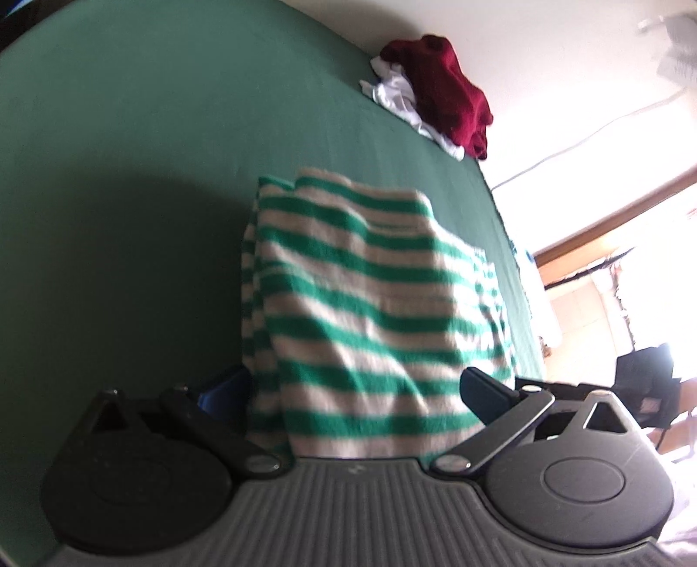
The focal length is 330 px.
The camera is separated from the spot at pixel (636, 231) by 116 cm.
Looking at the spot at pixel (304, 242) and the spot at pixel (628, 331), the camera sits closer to the spot at pixel (304, 242).
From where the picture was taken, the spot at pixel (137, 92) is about 16 cm away.
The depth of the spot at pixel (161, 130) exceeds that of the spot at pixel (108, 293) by 5 cm.
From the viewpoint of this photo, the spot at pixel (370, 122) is 38 cm away.
